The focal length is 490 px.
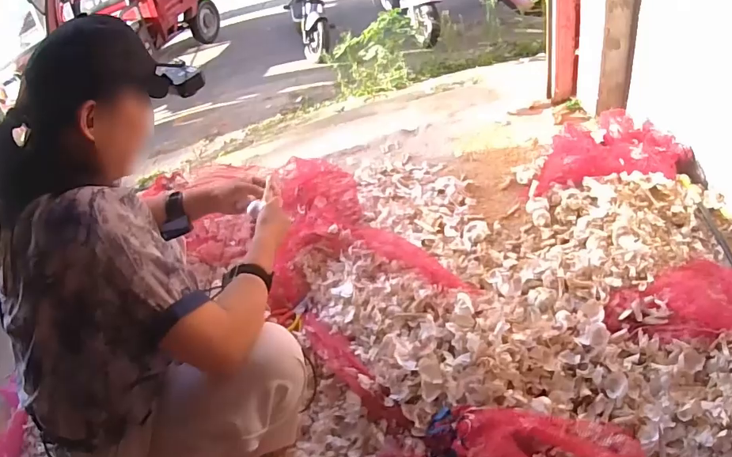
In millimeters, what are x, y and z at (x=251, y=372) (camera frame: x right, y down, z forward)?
(-168, 198, 663)

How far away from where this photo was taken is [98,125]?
22.26 inches

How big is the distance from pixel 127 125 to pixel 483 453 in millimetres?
705

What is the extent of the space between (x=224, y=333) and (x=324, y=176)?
0.880 meters

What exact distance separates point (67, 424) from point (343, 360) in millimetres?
538

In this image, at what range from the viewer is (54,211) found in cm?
50.5

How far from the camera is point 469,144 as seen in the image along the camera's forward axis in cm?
151.8

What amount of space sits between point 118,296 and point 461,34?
9.456 ft

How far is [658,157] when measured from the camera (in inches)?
47.14

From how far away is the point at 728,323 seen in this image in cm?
82.0

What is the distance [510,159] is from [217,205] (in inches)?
35.38

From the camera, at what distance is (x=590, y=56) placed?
1.411 metres

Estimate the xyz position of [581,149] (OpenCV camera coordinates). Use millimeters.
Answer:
(615, -253, 1322)

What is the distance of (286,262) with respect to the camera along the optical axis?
117.8 cm

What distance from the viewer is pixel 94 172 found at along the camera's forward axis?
576mm

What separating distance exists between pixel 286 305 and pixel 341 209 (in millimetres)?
361

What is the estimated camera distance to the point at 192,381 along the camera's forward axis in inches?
27.65

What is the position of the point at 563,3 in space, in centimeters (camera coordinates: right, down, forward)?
(58.7, -75.1, 135.7)
